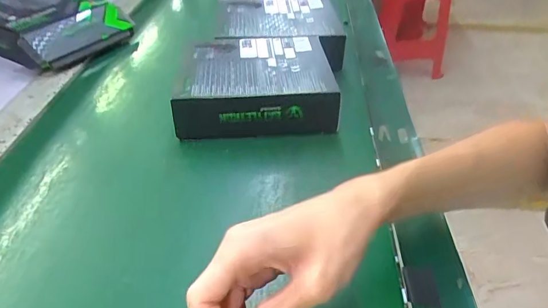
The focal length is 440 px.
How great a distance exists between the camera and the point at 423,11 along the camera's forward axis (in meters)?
2.120

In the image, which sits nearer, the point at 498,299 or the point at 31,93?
the point at 31,93

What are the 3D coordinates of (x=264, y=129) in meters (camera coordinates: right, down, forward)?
(-0.011, -0.028, 0.492)

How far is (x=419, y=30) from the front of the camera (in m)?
2.152

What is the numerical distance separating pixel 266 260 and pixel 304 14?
50.5 cm

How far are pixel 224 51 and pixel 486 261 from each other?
1.055 metres

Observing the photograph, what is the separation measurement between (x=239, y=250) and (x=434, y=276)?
0.618 ft

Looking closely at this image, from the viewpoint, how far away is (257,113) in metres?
0.480

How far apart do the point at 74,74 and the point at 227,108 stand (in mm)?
269

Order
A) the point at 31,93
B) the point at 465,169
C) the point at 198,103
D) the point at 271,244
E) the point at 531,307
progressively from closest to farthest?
the point at 271,244 < the point at 465,169 < the point at 198,103 < the point at 31,93 < the point at 531,307

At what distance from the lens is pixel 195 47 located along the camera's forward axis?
551mm

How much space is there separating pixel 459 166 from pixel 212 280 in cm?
20.5

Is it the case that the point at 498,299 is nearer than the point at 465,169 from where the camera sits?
No

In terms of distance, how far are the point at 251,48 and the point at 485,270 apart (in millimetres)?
1035

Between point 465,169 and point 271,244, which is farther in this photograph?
point 465,169

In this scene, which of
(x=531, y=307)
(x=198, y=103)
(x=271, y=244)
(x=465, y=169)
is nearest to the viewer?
(x=271, y=244)

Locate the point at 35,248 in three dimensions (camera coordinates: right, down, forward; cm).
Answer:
(-20.3, 8.1, 37.5)

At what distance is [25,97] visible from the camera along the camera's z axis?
0.559 m

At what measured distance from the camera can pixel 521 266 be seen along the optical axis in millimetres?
1246

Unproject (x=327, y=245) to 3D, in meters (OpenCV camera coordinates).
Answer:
(0.031, 0.053, 0.253)

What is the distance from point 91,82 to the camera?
24.01 inches

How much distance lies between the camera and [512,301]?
1181 millimetres

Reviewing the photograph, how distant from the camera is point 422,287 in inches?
13.58
